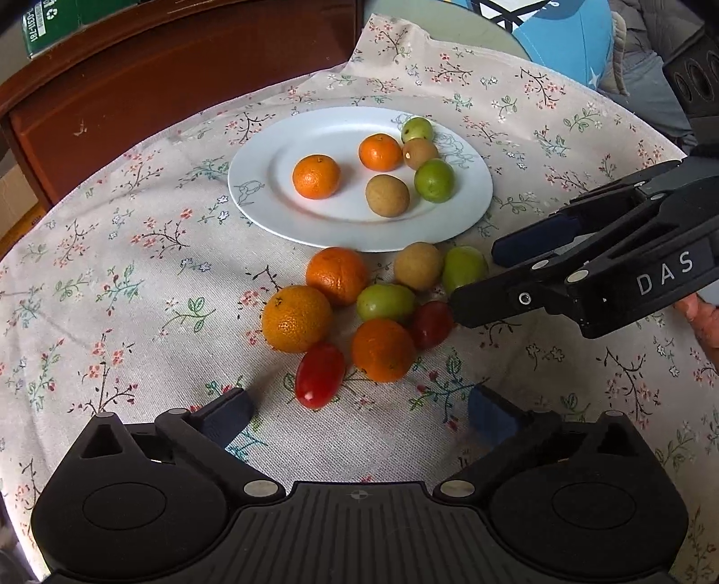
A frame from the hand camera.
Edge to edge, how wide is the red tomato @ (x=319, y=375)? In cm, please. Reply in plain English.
The breadth of the red tomato @ (x=319, y=375) is about 2.1 centimeters.
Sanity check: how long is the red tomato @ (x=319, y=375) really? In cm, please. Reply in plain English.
End to end, the red tomato @ (x=319, y=375) spans about 3.0 centimeters.
